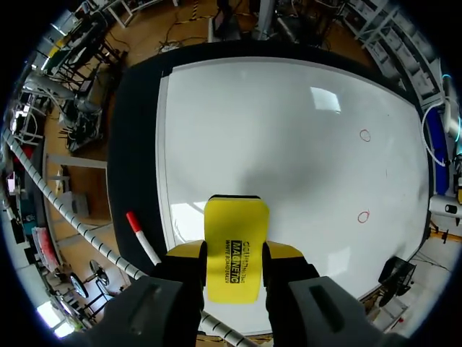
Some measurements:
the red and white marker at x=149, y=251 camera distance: 21.1 cm
